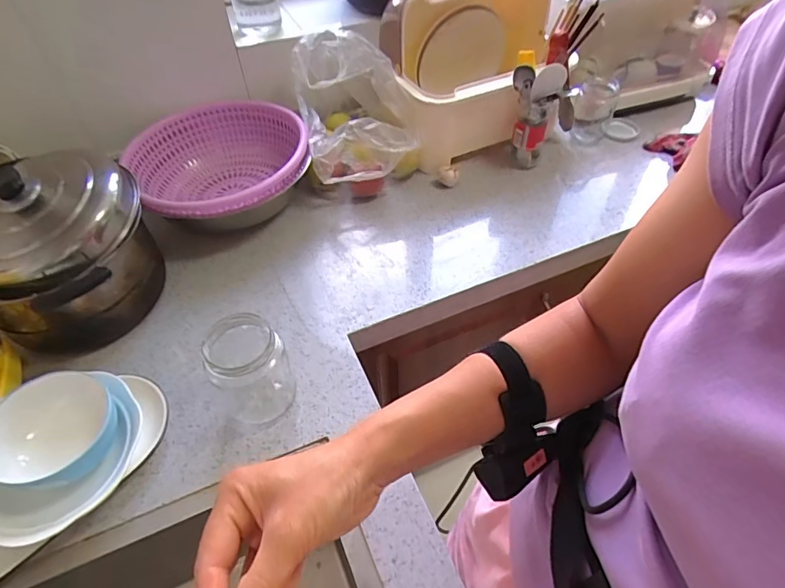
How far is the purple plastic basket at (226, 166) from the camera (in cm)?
85.1
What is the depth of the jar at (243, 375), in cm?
57.2
